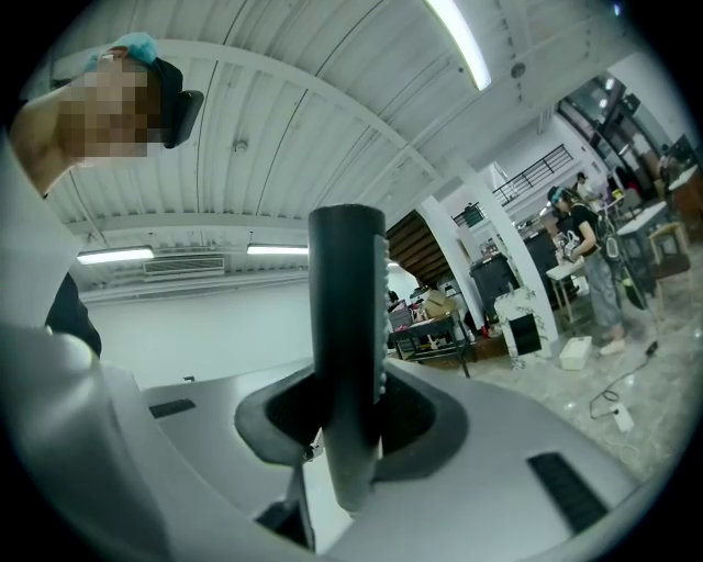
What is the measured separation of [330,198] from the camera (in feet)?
6.928

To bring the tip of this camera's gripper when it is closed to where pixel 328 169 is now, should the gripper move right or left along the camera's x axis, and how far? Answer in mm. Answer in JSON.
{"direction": "left", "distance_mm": 277}

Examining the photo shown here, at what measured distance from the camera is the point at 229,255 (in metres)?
2.344

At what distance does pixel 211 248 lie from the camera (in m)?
1.956

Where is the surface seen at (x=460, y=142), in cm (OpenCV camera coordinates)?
(147.8, -189.0, 165.9)

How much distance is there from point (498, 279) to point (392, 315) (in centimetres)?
185.9

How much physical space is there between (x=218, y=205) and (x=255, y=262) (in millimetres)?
1536

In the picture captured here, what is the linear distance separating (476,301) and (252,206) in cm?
338.5

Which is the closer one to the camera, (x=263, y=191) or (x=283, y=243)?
(x=263, y=191)

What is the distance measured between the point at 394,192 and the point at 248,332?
3441mm

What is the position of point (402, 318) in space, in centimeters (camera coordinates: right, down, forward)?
(87.5, 73.1, 287.3)

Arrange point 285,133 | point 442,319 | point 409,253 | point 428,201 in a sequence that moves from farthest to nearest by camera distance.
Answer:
point 409,253, point 428,201, point 442,319, point 285,133

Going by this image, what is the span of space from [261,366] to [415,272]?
3.964 m

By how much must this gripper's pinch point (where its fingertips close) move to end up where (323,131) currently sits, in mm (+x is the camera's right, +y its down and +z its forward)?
(-275, -1416, 1110)

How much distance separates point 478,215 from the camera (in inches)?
229.70

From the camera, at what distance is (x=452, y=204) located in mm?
6504

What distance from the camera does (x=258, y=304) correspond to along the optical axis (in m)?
2.905

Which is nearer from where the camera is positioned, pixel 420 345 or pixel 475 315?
pixel 475 315

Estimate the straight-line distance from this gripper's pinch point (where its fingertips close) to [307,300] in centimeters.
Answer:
363.7

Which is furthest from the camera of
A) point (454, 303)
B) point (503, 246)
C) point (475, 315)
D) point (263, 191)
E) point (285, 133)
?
point (503, 246)

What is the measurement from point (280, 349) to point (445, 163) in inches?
162.80

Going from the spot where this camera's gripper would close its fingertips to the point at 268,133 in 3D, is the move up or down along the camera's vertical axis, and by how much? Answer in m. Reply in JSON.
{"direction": "up", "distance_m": 1.293}

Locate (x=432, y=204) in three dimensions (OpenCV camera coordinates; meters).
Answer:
(1.657, -1.565, 3.150)

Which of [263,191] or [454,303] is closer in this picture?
[263,191]

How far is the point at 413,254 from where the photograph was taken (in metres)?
3.704

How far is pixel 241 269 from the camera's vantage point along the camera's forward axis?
286.1 cm

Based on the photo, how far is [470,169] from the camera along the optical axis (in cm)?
172.7
